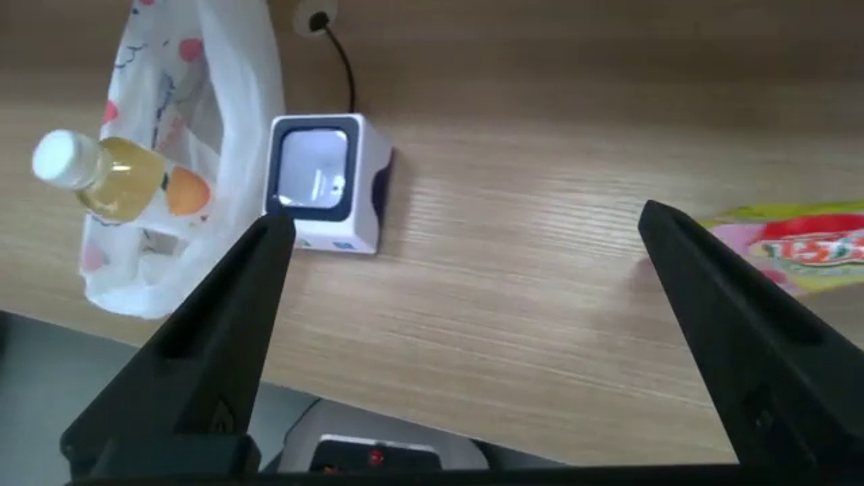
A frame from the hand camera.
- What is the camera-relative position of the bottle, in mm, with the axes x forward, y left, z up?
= 332, 227, 42
